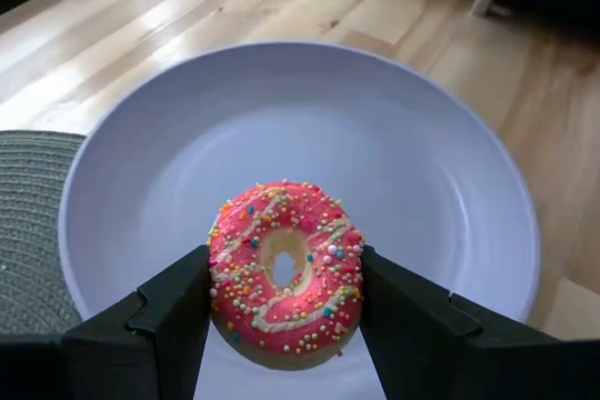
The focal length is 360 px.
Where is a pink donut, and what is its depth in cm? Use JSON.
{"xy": [288, 326], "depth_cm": 8.7}
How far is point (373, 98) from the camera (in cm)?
21.1
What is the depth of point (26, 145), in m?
0.207
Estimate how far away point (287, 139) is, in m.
0.209
